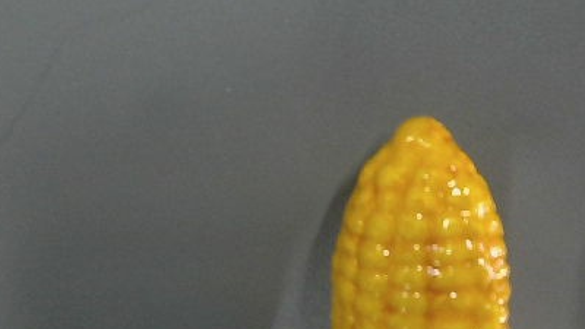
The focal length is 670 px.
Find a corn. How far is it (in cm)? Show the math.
Position in the image: (420, 300)
Opposite edges: (332, 279), (508, 282)
Span in the image = sqrt((508 - 332)**2 + (282 - 279)**2) = 176 px
True span ~ 3.7 cm
Depth = focal length * true span / span in the image = 670 * 3.7 / 176 = 14.1 cm
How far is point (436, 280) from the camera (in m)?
0.134
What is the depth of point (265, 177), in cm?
16.5
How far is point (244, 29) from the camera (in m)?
0.157
